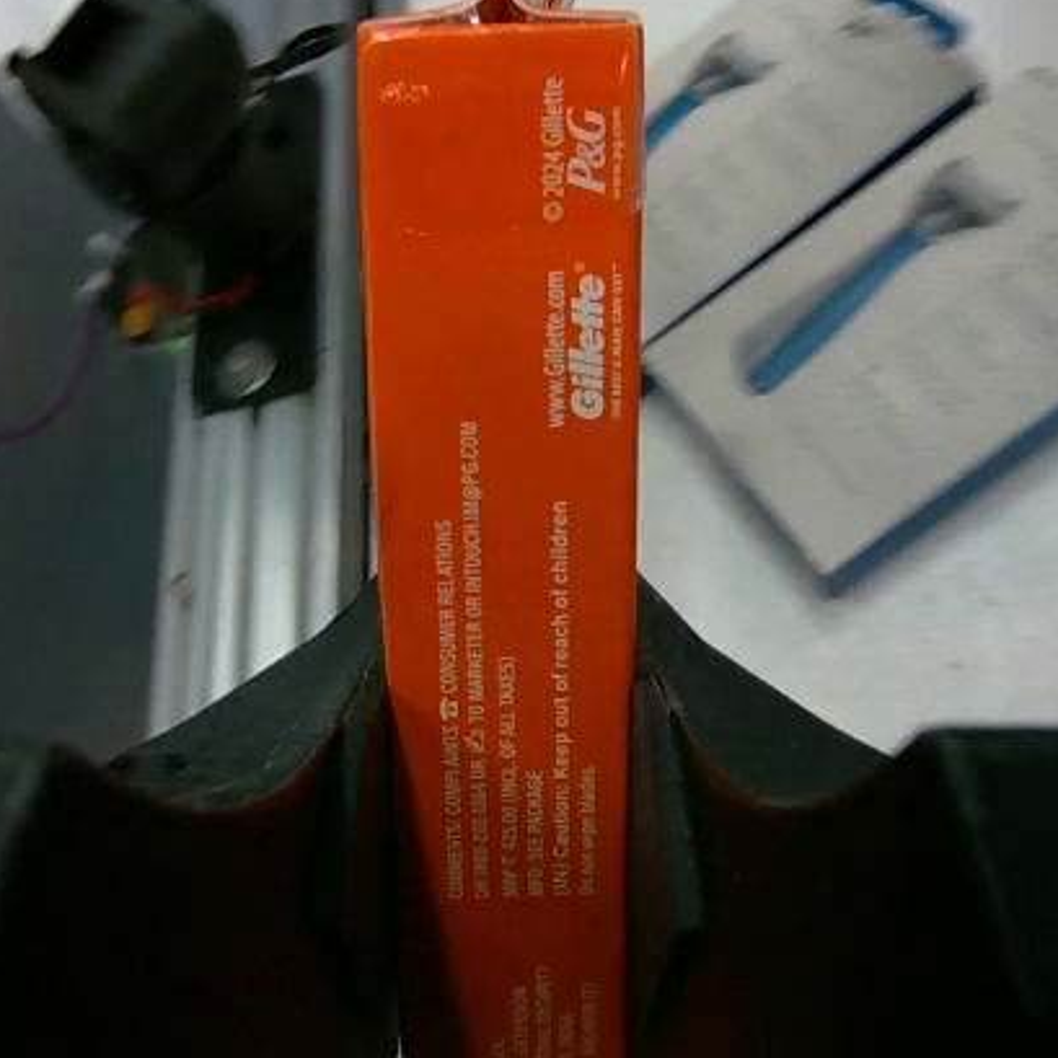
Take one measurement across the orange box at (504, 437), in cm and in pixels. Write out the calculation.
Real size ≈ 2.3 cm
Opposite edges: (373, 437), (635, 437)
Apparent size = 635 − 373 = 262 px
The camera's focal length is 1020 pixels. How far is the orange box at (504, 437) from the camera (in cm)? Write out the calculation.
Distance = focal length × real size / apparent size = 1020 × 2.3 / 262 = 9.0 cm
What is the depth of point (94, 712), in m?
0.452
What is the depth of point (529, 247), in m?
0.086
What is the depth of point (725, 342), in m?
0.382
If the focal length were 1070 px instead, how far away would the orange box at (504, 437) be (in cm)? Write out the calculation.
Distance = focal length × real size / apparent size = 1070 × 2.3 / 262 = 9.4 cm
